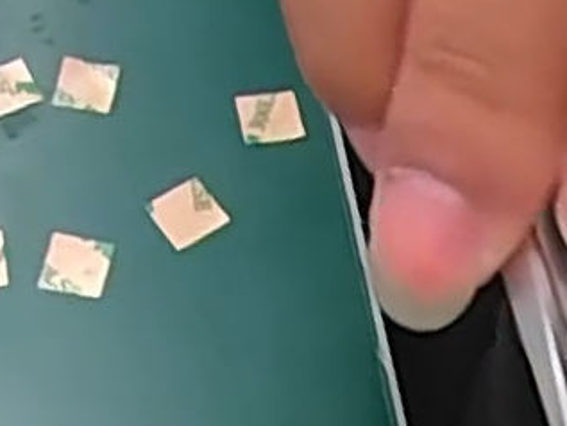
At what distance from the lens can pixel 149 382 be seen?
0.282 m

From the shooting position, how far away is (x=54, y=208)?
0.301 m

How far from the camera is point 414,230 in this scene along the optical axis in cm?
13.1

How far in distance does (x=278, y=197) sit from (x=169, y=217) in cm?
2.8

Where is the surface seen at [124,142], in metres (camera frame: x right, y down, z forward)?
(-0.040, -0.018, 0.315)

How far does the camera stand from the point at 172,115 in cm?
32.3

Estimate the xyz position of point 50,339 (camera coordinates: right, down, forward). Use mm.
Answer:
(-53, 29, 284)

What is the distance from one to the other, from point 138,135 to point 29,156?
2.8 cm

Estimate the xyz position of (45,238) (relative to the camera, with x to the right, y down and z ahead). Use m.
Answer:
(-0.057, 0.006, 0.298)

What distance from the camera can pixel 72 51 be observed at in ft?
1.079

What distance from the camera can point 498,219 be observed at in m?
0.128

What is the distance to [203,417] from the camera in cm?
27.9

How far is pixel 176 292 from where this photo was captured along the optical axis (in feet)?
0.967

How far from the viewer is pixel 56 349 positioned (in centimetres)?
28.2
